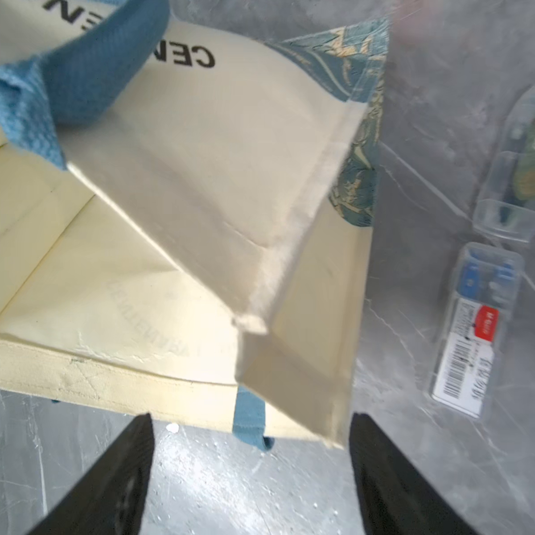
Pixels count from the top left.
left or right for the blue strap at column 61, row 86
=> left
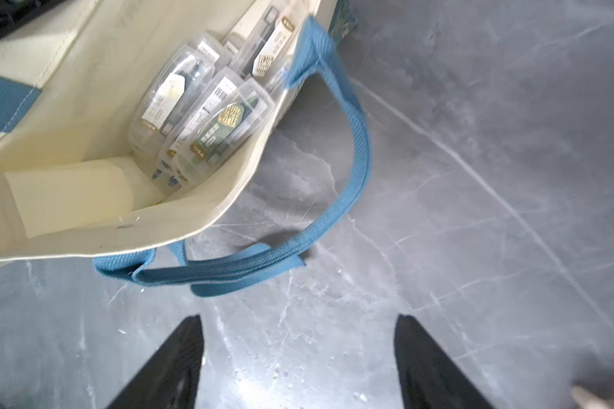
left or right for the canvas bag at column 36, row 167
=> left
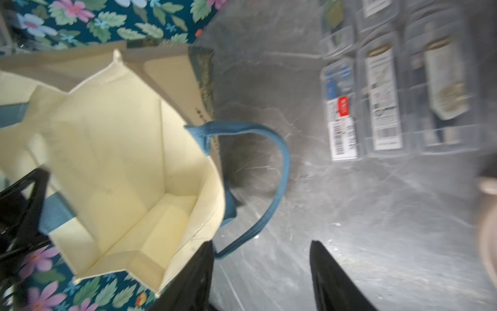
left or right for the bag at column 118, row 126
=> left
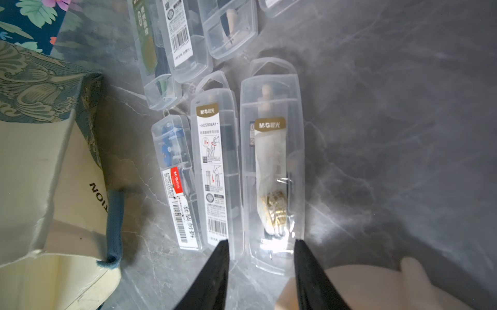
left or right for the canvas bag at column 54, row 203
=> left
